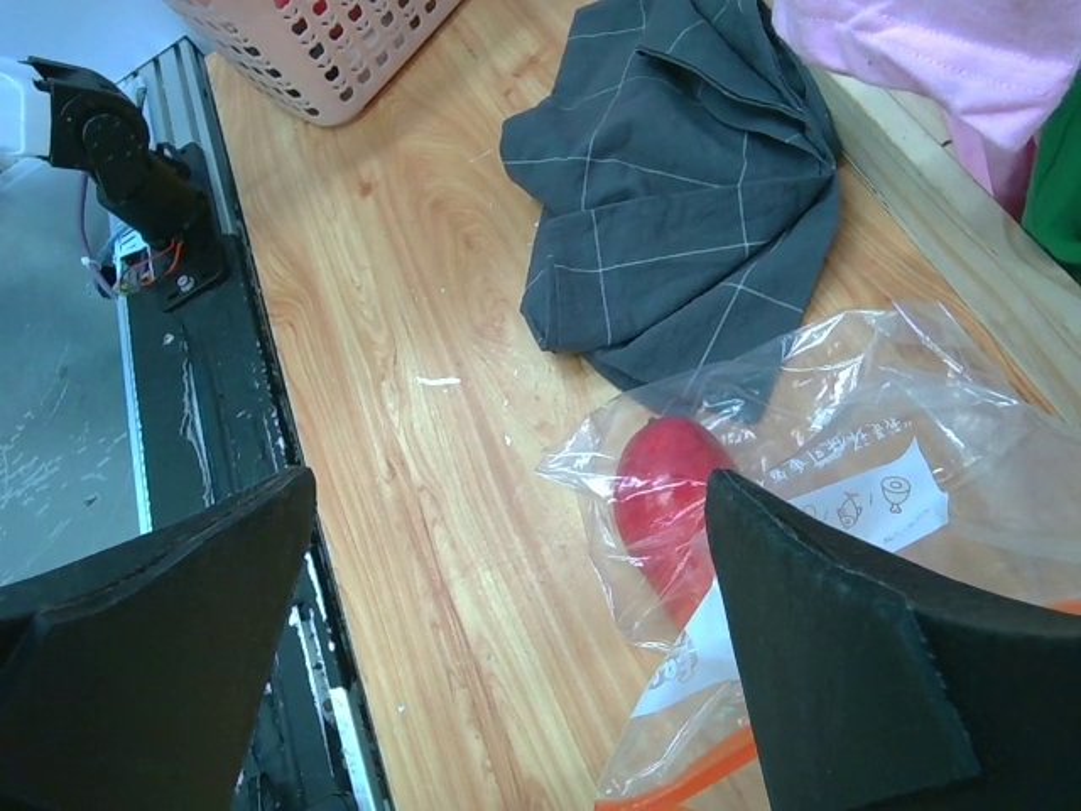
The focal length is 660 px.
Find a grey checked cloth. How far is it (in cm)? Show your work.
Location: (678, 156)
Edge pixels: (542, 204), (835, 165)
Span in pixels = √((835 − 542)² + (204 − 165)²) = 296 px
Real span ≈ 17.7 cm
Depth = focal length × real span ÷ span in pixels = 660 × 17.7 ÷ 296 = 39.5 cm
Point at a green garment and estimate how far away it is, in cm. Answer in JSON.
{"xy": [1053, 212], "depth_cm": 26.6}
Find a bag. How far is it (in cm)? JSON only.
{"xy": [921, 463], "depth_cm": 22.7}
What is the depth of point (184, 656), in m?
0.096
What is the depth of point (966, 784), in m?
0.065
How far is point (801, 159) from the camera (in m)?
0.390
